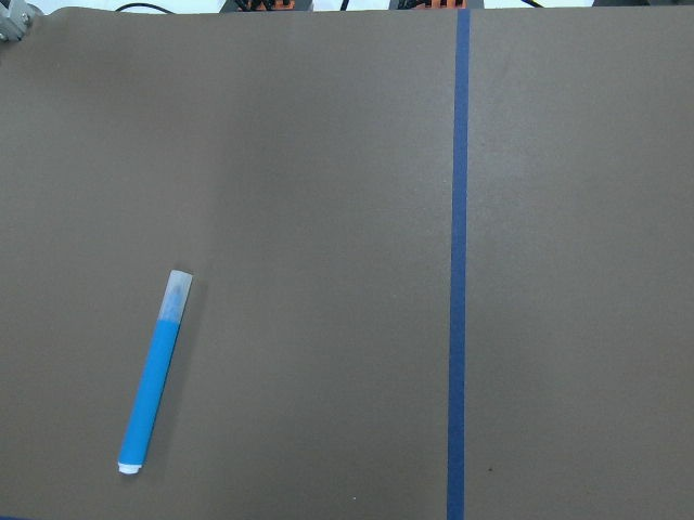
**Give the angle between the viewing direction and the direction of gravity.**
about 17°

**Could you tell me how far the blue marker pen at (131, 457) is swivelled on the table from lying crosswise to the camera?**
about 80°

